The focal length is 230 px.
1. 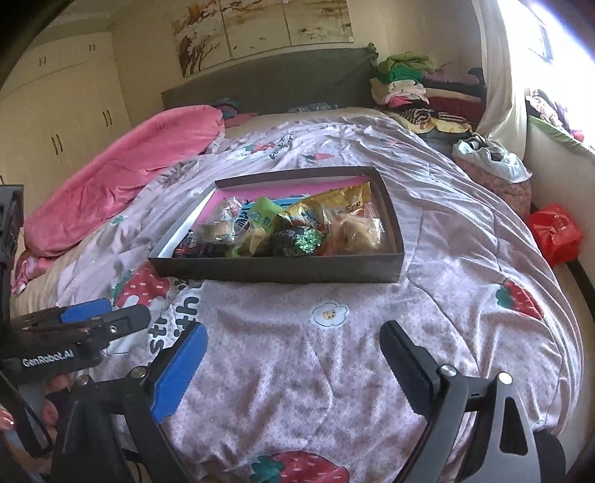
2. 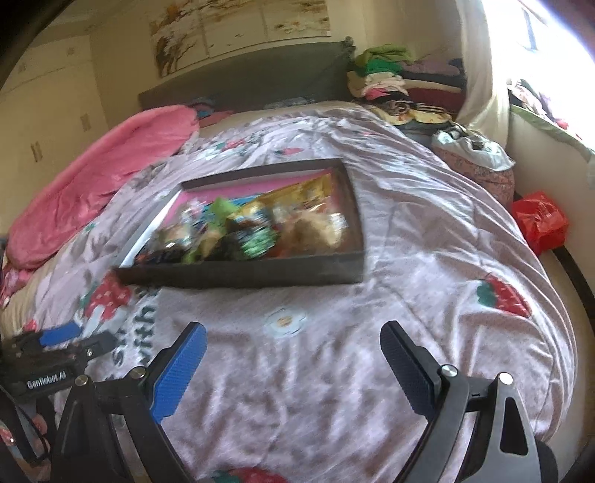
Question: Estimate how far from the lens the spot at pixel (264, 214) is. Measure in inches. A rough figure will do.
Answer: 9

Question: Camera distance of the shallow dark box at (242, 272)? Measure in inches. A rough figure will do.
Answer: 8

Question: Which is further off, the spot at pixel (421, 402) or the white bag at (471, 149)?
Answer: white bag at (471, 149)

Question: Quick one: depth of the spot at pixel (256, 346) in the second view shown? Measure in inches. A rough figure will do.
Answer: 7

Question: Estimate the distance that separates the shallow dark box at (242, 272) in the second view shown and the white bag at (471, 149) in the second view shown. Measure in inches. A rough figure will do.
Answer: 52

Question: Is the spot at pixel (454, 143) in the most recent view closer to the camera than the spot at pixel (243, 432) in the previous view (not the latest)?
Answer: No

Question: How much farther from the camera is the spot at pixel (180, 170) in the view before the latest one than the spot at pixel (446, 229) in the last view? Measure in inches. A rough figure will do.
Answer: 14

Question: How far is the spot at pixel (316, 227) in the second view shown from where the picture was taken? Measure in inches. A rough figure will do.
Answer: 8

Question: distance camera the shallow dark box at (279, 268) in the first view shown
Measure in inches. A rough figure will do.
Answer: 9

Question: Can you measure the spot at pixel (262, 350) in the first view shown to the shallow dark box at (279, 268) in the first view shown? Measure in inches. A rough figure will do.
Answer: 3

